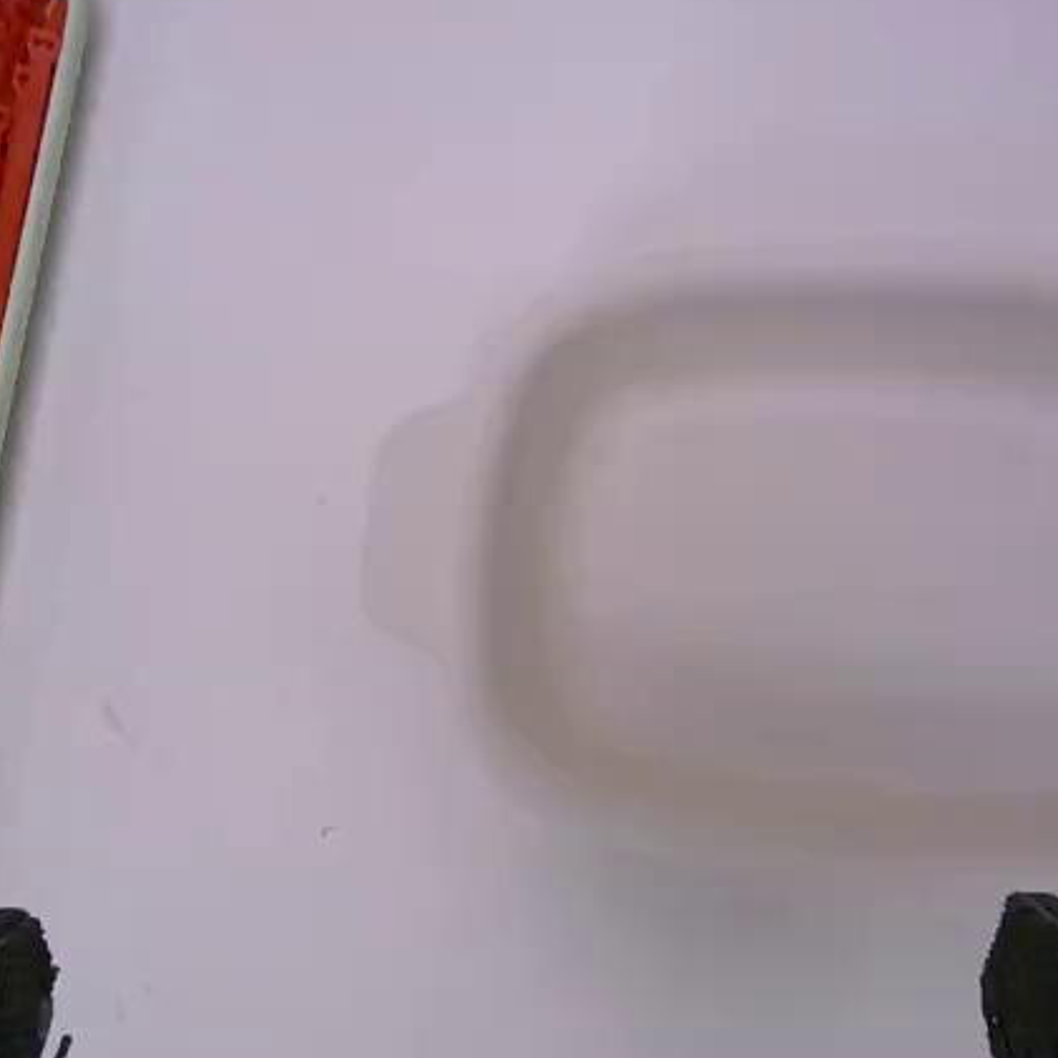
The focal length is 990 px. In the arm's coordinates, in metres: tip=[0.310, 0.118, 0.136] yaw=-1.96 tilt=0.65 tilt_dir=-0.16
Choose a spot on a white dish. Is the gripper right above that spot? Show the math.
White dish: pixel (880, 574)
Spot straight below the gripper: (637, 840)
Error right in the image ~ 0.067 m
Error up in the image ~ 0.069 m
Image right, in the arm's axes = (cos(yaw), sin(yaw)) = (cos(-1.96), sin(-1.96)) = (-0.379, -0.925)
Image up, in the arm's axes = (-sin(yaw), cos(yaw)) = (0.925, -0.379)
Move = error right * image right + error up * image up = 0.067 * (-0.379, -0.925) + 0.069 * (0.925, -0.379) = (0.038, -0.088) m
Target = tip + move = (0.310, 0.118) + (0.038, -0.088) = (0.348, 0.030) m
Length of the move = sqrt(0.038**2 + (-0.088)**2) = 0.096 m
Lined up (within 0.02 m)? 0.096 >= 0.02, so no
